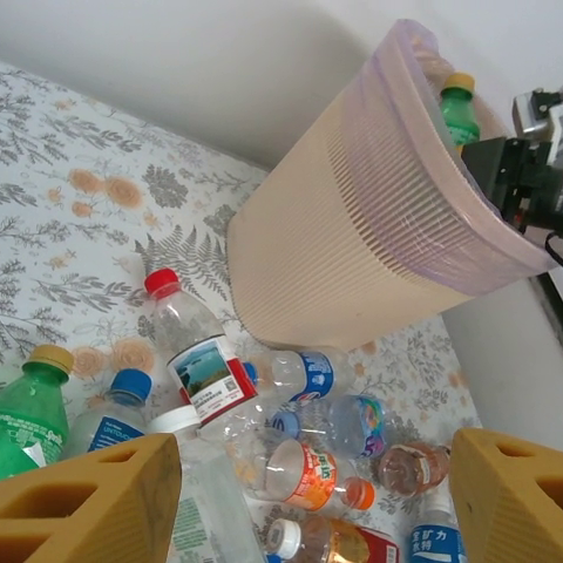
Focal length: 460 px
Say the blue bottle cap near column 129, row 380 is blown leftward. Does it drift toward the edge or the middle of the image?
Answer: the edge
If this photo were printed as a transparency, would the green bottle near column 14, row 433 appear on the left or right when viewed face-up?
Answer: left
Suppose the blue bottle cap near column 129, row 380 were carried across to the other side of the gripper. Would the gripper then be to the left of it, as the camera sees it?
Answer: yes
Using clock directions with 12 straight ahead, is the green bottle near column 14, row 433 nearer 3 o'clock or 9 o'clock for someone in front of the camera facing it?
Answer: 3 o'clock
